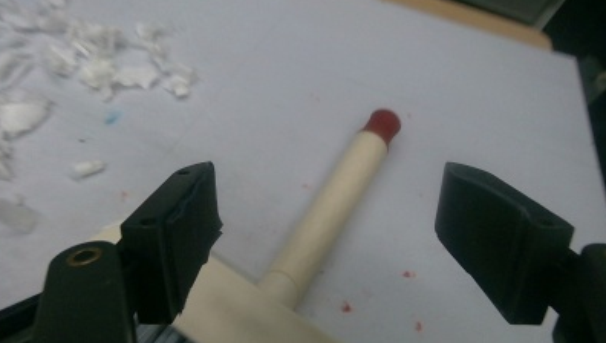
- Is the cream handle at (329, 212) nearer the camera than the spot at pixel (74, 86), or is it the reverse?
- The cream handle at (329, 212).
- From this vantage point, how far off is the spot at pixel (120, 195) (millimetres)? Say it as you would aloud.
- One hundred seventy-nine millimetres.
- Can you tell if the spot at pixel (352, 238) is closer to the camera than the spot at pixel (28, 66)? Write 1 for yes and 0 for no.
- 1
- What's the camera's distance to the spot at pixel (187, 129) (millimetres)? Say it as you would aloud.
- Two hundred thirteen millimetres.
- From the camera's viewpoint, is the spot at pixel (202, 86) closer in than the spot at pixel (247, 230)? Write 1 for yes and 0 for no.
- 0
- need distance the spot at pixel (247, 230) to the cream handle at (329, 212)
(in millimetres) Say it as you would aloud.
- Forty-six millimetres.
